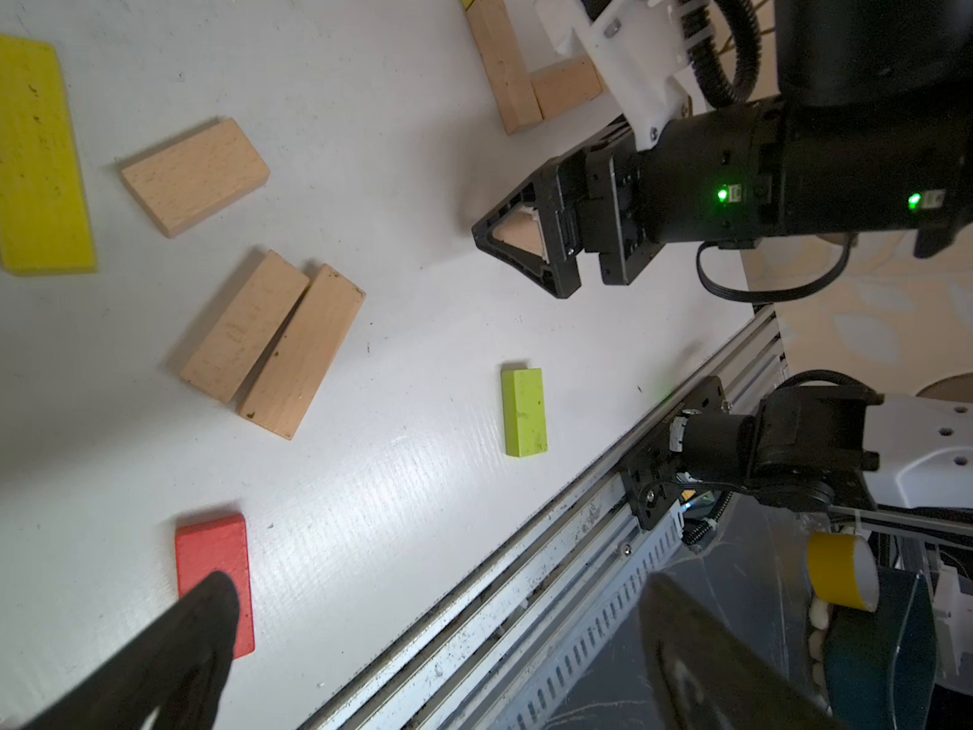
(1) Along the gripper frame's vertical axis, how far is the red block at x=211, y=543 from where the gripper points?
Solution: The up/down move of the end effector in its own frame that lines it up with the red block at x=211, y=543 is 6.7 cm down.
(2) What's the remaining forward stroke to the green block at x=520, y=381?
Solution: To be level with the green block at x=520, y=381, the gripper must still advance 19.5 cm.
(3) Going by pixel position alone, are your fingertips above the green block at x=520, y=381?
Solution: No.
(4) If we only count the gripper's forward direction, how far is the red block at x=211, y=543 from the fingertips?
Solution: The forward distance from the fingertips along the gripper's axis to the red block at x=211, y=543 is 7.1 cm.
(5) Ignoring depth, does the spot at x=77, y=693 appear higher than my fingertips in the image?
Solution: No.
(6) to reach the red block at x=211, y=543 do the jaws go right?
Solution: No
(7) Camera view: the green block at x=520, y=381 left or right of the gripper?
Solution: Measured against the claw, the green block at x=520, y=381 lies right.
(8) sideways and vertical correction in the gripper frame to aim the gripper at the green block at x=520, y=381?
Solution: The in-plane displacement from the gripper axis to the green block at x=520, y=381 amounts to 6.0 cm to the right and 5.6 cm down.
